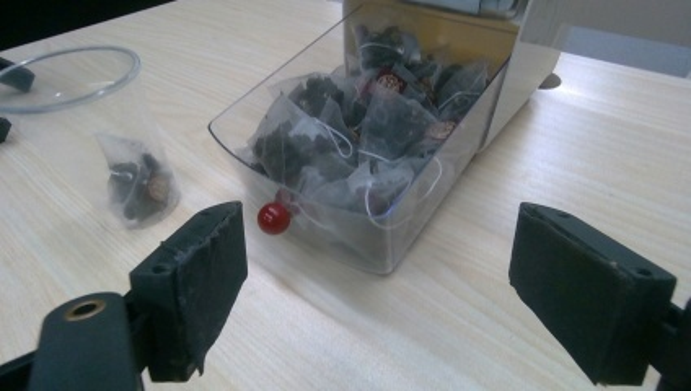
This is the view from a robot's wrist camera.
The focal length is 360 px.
- Check which of the surface at (x=145, y=334) and the surface at (x=121, y=131) is farther from the camera.
A. the surface at (x=121, y=131)
B. the surface at (x=145, y=334)
- A
- Find the depth of the surface at (x=550, y=101).
A. 32.9 centimetres
B. 47.5 centimetres
- A
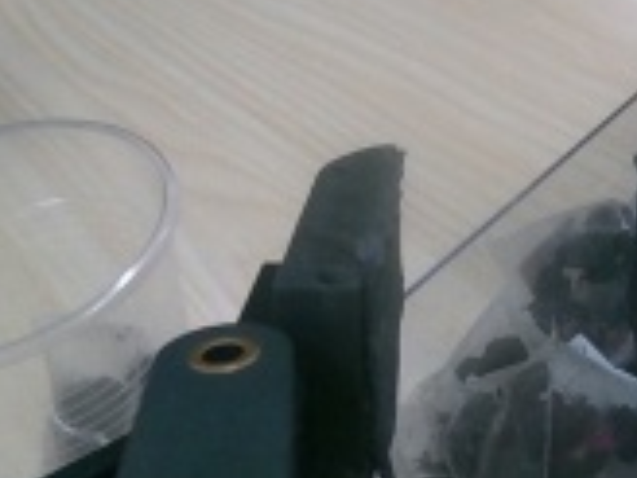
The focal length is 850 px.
- Check which of the surface at (x=588, y=64) and the surface at (x=297, y=289) is farther from the camera.
A. the surface at (x=297, y=289)
B. the surface at (x=588, y=64)
- B
- Find the depth of the surface at (x=607, y=5).
A. 162.6 centimetres
B. 100.6 centimetres
C. 38.5 centimetres
D. 62.3 centimetres
- C
